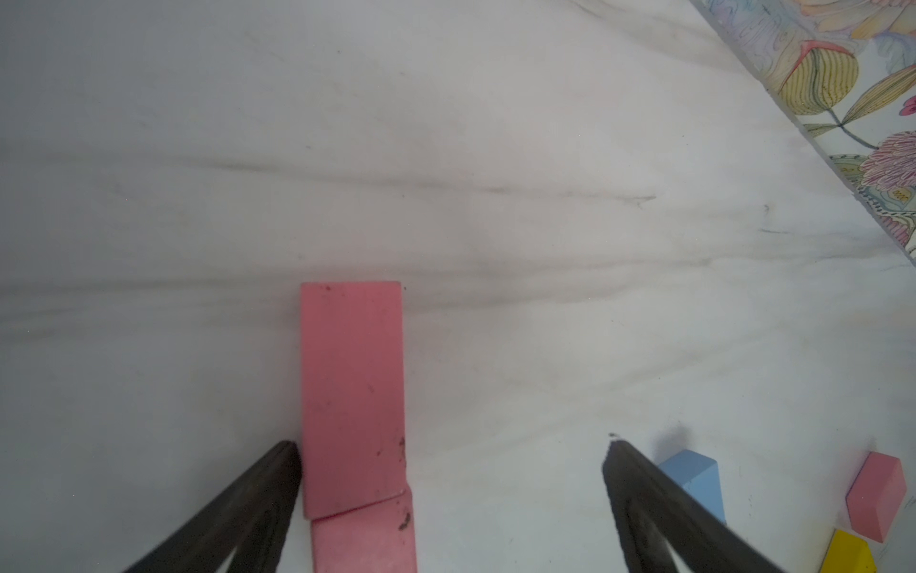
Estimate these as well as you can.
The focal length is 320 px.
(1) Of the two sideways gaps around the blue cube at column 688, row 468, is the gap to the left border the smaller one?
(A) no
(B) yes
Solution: A
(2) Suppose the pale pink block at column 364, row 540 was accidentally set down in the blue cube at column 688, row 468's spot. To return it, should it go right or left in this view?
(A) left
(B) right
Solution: A
